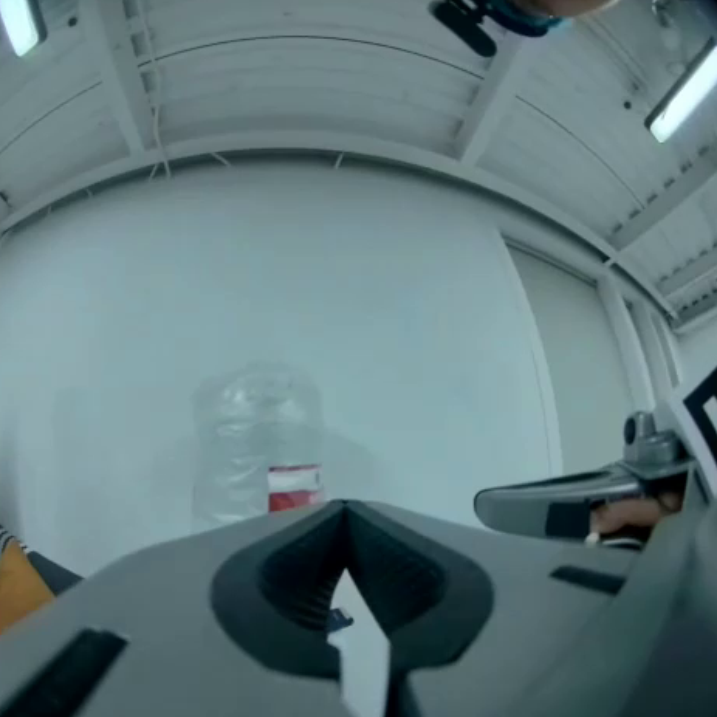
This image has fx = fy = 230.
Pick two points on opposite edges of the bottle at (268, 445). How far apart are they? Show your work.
Real span ≈ 21.9 cm
Endpoints: (198, 445), (319, 445)
Span in the image = 319 - 198 = 121 px
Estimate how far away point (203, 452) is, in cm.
35.4
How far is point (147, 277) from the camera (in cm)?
72.7
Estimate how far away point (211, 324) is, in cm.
71.3
